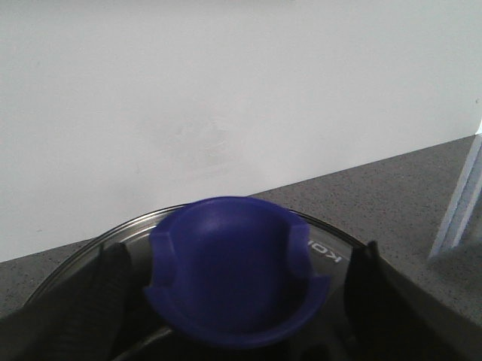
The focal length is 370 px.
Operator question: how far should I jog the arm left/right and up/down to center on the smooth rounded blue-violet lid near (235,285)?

Left by 0.1 inches and down by 0.4 inches.

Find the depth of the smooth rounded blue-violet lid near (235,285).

4.9 inches.

